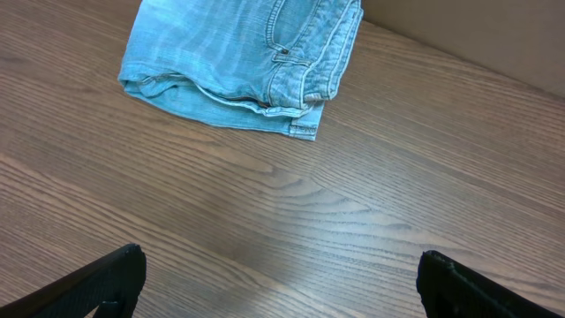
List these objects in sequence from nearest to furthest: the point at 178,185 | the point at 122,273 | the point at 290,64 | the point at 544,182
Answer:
1. the point at 122,273
2. the point at 290,64
3. the point at 178,185
4. the point at 544,182

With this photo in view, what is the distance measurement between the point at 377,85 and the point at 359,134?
0.079m

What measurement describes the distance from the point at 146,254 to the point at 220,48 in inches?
10.25

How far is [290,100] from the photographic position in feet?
1.038

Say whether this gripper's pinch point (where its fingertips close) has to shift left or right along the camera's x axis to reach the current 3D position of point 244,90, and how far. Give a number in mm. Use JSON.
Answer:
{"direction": "left", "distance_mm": 45}

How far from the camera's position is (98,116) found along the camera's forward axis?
37.1 cm

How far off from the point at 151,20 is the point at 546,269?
22.74 inches

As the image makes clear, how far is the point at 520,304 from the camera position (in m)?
0.060

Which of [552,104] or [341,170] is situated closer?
[341,170]

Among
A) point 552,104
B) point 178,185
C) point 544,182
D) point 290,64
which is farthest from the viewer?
point 552,104

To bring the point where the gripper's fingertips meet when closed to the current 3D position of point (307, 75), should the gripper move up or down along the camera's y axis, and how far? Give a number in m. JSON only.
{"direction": "up", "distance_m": 0.128}

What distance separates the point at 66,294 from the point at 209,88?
29.5 centimetres

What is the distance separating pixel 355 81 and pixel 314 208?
0.185m

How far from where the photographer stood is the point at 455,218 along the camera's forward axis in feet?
1.187

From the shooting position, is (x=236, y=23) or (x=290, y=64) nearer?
(x=290, y=64)

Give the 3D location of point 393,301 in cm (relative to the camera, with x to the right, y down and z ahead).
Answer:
(12.9, 16.7, 33.6)

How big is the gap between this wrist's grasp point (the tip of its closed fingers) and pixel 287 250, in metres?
0.260

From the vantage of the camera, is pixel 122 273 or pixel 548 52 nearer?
pixel 122 273

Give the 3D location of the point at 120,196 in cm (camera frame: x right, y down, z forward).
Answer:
(-20.0, 4.4, 34.9)

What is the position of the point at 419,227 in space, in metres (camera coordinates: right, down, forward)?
(0.170, 0.084, 0.358)

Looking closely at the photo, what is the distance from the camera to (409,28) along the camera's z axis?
0.402 metres

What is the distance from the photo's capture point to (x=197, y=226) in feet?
1.134

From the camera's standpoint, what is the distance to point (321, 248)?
34.6 cm

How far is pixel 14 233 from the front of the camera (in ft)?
1.094

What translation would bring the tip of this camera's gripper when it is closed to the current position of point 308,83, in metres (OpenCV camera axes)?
(0.028, -0.119, 0.223)

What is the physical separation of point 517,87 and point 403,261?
0.996ft

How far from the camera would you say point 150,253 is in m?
0.336
